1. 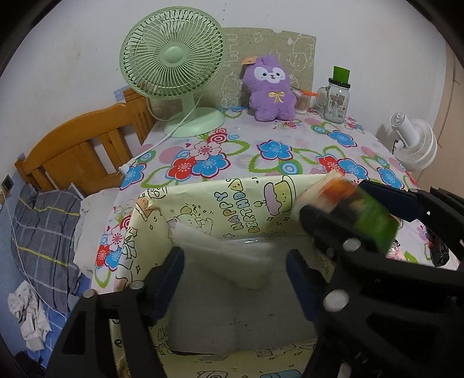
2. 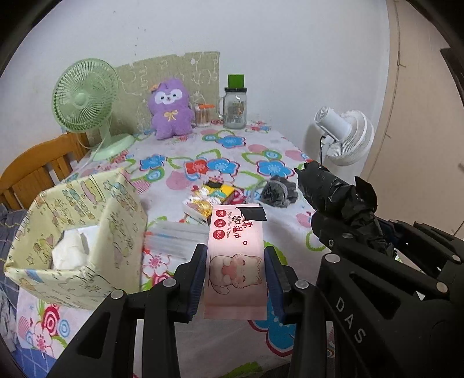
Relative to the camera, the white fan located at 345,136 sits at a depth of 25 inches.
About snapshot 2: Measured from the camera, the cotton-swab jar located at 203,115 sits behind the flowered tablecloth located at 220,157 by 6 inches.
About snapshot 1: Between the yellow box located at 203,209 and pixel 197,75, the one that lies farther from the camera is pixel 197,75.
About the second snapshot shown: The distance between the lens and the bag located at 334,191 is 4 inches.
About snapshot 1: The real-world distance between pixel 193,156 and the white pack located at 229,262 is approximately 10 inches.
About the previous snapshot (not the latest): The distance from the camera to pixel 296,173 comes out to 12 inches.
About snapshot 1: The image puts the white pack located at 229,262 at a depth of 7 inches.
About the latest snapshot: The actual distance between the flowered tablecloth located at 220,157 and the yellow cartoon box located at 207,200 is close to 7 inches.
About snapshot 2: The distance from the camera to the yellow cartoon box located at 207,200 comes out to 10 inches.
